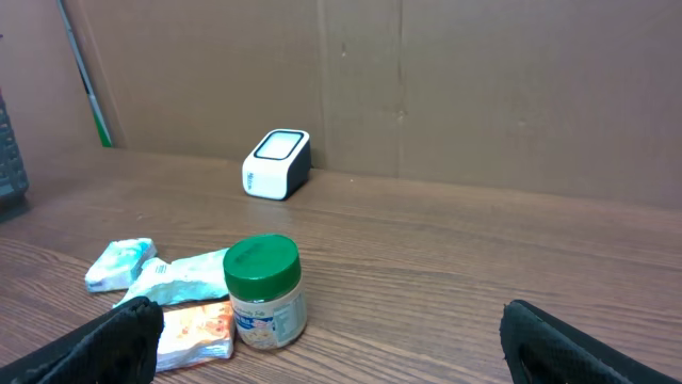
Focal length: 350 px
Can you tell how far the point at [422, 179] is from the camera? Somewhere near 63.4 centimetres.
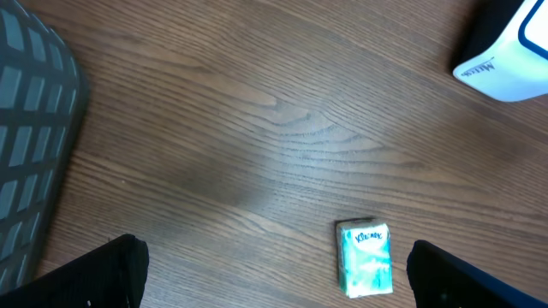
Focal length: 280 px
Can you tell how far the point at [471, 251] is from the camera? Somewhere near 33.6 centimetres.
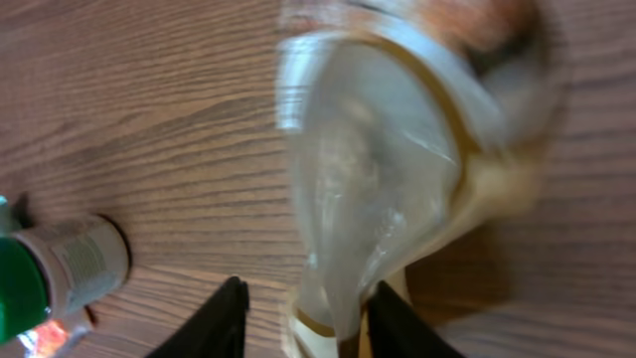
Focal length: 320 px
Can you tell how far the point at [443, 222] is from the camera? Somewhere near 16.0 centimetres.
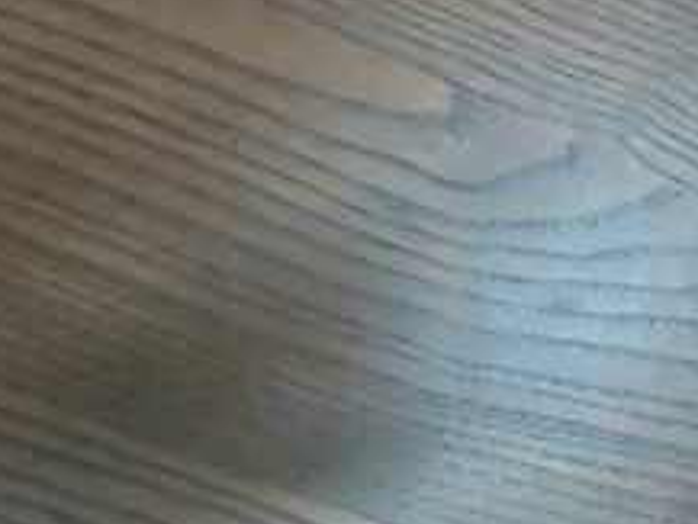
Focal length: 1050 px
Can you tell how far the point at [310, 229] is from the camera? Somewhere near 29.2 centimetres.
